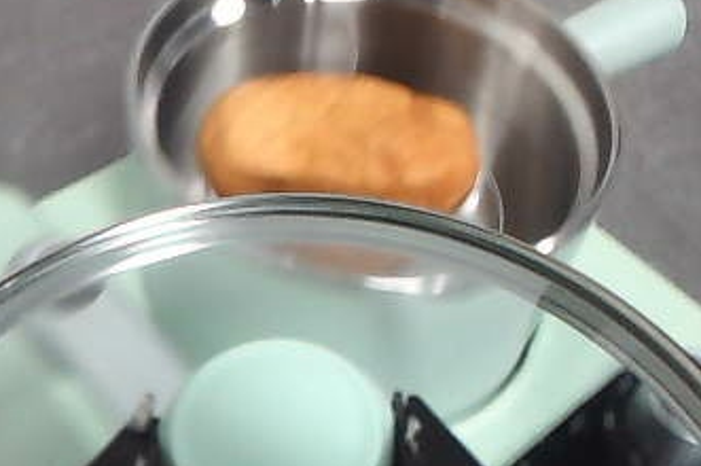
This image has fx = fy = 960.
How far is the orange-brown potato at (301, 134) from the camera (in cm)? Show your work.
Physical size: about 8.9 cm
Opposite edges: (203, 127), (477, 148)
Apparent size = sqrt((477 - 203)^2 + (148 - 127)^2) = 275 px
Depth = focal length * physical size / apparent size = 960 * 8.9 / 275 = 31.1 cm
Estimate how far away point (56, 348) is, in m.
0.265
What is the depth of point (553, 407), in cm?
33.5
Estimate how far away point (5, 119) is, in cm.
48.9
